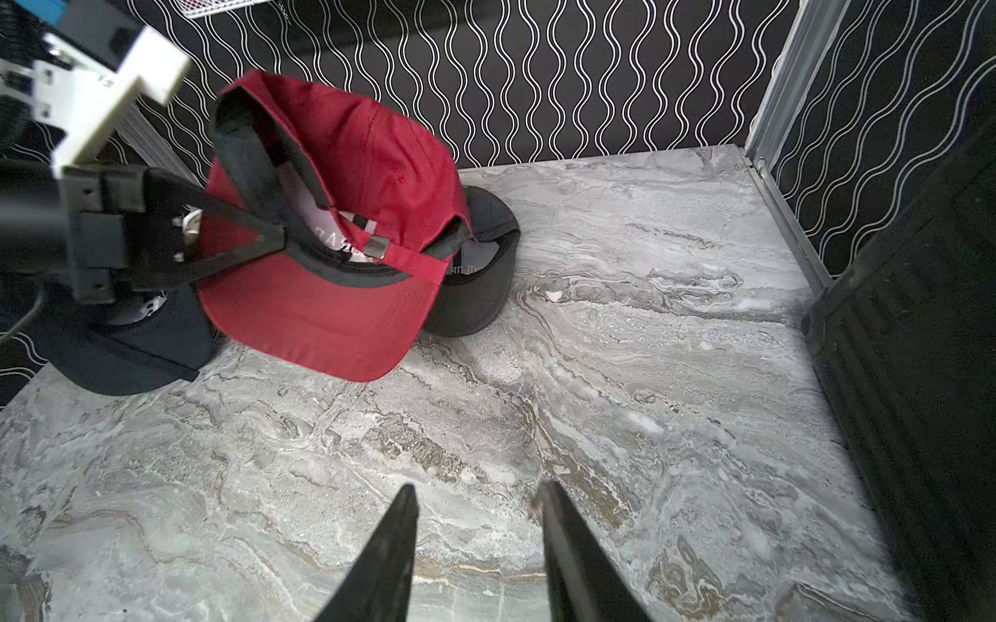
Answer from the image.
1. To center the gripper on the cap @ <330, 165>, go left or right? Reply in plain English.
Going by the photo, left.
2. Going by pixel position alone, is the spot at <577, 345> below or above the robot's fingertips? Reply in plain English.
The spot at <577, 345> appears above the robot's fingertips in the 2D image.
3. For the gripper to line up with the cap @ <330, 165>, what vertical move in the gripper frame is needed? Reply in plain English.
Just 5.3 cm up.
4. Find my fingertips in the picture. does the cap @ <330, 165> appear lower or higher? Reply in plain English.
The cap @ <330, 165> is higher in the picture.
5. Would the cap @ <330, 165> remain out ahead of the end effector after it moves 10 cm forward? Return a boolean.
True
